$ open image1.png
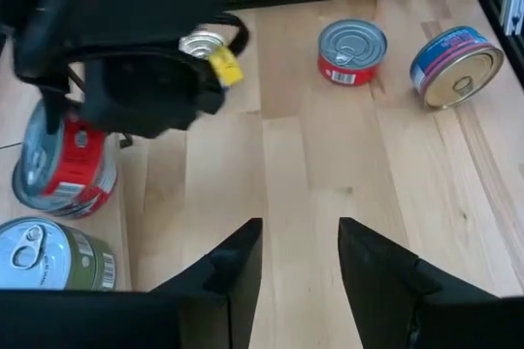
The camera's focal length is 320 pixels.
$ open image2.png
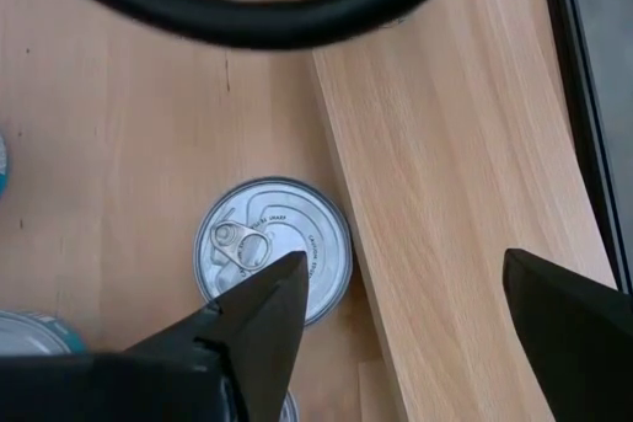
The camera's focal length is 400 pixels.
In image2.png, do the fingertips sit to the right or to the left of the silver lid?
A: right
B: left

A: right

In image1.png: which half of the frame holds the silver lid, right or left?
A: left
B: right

B: right

